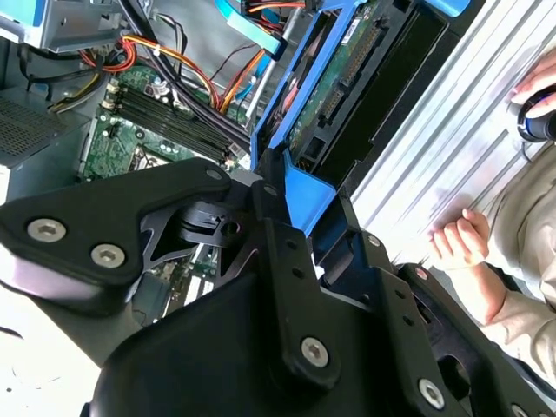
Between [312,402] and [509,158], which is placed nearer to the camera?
[312,402]

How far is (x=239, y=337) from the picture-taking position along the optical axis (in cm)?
6.7

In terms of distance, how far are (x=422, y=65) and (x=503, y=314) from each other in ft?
2.150

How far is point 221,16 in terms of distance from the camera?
37.0 centimetres

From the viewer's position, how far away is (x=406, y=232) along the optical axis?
1.678 ft

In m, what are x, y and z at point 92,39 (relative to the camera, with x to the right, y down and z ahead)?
(-0.161, -0.146, 0.297)

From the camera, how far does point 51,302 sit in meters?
0.062

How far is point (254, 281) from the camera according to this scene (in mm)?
82

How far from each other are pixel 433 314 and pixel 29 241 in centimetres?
10.5

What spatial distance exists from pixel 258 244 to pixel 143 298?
388mm

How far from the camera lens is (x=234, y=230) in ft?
0.364

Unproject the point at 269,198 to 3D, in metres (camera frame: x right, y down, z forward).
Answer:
(-0.002, -0.003, 0.115)

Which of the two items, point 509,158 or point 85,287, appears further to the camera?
point 509,158

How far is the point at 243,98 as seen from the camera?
0.348 metres

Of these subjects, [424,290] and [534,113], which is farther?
[534,113]

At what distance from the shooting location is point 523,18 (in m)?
0.377

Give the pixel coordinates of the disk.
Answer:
(346, 79)

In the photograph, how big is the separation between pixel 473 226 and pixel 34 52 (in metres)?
0.580
